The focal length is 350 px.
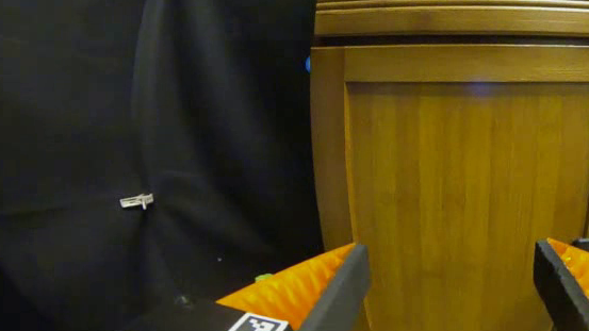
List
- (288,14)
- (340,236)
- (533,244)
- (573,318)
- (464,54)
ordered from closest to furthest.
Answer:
1. (573,318)
2. (464,54)
3. (533,244)
4. (340,236)
5. (288,14)

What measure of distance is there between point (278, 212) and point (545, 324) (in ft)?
2.28

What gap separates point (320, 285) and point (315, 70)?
0.704ft

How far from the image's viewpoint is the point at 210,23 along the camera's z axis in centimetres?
80.0

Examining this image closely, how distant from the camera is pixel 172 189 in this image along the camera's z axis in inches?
37.48

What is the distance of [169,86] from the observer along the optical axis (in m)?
0.88

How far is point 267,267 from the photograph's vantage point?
0.99 meters

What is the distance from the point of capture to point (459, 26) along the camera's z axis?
8.68 inches

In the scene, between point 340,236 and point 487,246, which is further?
point 340,236

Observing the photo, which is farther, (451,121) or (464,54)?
(451,121)

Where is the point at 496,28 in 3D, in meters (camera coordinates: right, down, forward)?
(0.151, -0.120, 0.207)

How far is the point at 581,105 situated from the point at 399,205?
0.613ft

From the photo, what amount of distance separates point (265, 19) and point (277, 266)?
0.74 m

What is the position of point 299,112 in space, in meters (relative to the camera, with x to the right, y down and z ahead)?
(0.012, -0.138, 0.788)

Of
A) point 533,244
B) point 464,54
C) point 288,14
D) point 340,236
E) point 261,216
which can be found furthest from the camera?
point 261,216

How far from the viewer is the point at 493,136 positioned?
0.24 meters

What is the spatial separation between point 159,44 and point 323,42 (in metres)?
0.73

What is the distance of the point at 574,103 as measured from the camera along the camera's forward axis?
0.20m

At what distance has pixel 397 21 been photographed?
243 millimetres

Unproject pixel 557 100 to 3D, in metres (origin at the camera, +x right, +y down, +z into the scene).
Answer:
(0.204, -0.051, 0.204)

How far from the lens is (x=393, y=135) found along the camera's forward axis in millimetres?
277

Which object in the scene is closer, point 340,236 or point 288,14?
point 340,236

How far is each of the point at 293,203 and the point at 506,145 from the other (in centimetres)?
67.0
